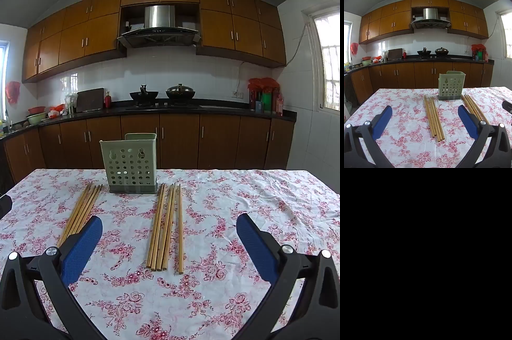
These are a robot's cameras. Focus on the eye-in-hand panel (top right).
The floral tablecloth at (400, 103) and point (410, 28): which one is nearer to the camera?
the floral tablecloth at (400, 103)
Who's farther from the camera here, point (432, 60) or the green holder at (451, 86)?
point (432, 60)
From the camera's point of view, is point (470, 33) more than 0.8 metres away?
yes
Work out how far point (472, 44) is from the camera's viewpoint.
roughly 1.81 metres
How much distance separates the camera from point (475, 123)?
roughly 0.07 metres
